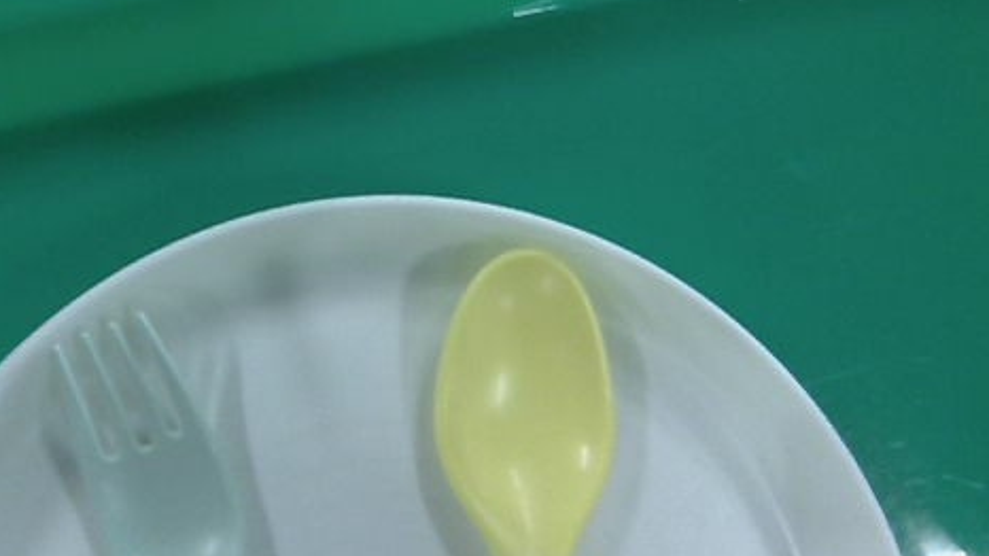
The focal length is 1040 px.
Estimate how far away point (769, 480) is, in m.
0.196
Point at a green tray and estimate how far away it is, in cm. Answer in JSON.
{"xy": [731, 41], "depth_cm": 22.2}
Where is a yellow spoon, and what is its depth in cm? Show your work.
Location: (523, 380)
Endpoints: (442, 464), (608, 464)
Size in the image = 608 - 442 = 166 px
Real size ≈ 3.2 cm
Distance from the camera = focal length · real size / size in the image = 1040 · 3.2 / 166 = 20.0 cm
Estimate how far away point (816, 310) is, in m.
0.213
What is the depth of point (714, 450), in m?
0.199
